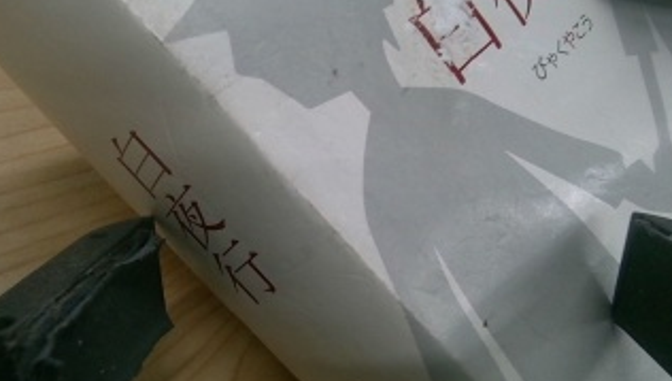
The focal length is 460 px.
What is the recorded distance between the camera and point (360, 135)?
73 millimetres

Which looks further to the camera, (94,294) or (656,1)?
(656,1)

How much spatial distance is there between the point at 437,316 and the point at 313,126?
34 mm

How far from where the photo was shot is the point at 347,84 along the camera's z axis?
0.245ft

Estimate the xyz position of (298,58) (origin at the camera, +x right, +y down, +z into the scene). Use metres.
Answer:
(-0.006, -0.020, 0.072)

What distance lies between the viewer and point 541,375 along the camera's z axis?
75 mm

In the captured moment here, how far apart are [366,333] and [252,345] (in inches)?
2.32

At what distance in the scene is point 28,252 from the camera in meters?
0.108

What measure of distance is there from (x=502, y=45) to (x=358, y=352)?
6.2 cm

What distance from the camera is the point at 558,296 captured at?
0.081 meters

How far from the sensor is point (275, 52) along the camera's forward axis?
71 millimetres

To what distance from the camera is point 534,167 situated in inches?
3.36

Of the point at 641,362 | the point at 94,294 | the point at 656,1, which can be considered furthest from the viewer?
the point at 656,1

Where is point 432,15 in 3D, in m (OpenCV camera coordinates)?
(0.017, -0.031, 0.083)

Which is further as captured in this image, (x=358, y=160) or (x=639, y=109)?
(x=639, y=109)

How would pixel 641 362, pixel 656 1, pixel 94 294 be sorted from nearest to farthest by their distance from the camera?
pixel 94 294
pixel 641 362
pixel 656 1

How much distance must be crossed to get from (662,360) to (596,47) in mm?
64

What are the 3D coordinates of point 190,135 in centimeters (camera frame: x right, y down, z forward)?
(-2.2, -0.8, 7.0)

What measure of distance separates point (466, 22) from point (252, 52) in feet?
0.136

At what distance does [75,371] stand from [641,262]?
0.090m

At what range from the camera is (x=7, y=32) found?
0.080 meters

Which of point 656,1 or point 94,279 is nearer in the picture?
point 94,279

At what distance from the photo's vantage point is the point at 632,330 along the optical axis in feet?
0.265
